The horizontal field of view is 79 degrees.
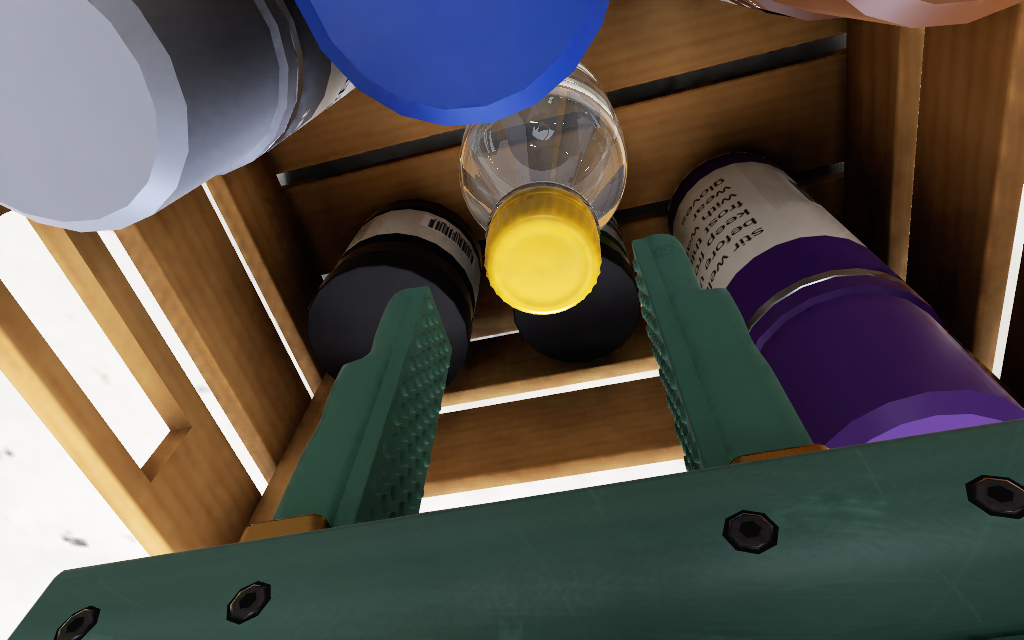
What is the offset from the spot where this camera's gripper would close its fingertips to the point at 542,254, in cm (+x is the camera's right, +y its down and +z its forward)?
(0.2, -1.2, 0.9)

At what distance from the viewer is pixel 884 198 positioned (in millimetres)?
273

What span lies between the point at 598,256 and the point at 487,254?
0.095 ft

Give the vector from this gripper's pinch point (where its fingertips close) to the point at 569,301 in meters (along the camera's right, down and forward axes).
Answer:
(0.009, 0.000, 0.015)

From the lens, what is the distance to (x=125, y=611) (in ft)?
0.22

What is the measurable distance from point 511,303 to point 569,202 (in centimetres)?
3.1

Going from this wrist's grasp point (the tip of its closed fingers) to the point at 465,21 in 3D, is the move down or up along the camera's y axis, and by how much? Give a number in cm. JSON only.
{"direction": "up", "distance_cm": 4.6}

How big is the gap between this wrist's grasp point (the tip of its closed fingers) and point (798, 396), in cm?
8.2

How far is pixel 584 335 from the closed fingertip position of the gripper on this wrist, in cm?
13.7

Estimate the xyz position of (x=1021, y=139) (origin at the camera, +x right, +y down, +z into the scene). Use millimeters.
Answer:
(156, -55, 190)

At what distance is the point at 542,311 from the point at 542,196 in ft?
0.10

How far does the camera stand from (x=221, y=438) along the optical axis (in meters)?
0.24

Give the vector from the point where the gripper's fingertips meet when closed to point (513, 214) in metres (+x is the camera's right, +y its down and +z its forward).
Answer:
(-0.006, -0.022, 0.008)

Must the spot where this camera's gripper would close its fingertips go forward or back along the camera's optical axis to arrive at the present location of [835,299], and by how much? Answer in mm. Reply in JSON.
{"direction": "forward", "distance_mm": 36}

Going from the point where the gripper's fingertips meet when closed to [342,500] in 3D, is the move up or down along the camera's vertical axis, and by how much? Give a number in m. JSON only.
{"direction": "down", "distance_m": 0.033}

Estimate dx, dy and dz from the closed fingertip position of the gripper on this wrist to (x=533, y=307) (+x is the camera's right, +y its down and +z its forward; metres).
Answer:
(0.000, 0.002, 0.017)

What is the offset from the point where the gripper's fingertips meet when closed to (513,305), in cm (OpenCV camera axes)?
(-0.6, 0.2, 1.7)

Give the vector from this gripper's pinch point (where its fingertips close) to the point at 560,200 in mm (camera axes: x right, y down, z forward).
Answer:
(7, -26, 11)

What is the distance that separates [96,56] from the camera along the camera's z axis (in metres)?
0.11

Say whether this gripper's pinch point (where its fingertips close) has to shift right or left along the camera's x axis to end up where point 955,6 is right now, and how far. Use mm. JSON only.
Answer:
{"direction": "right", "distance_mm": 68}
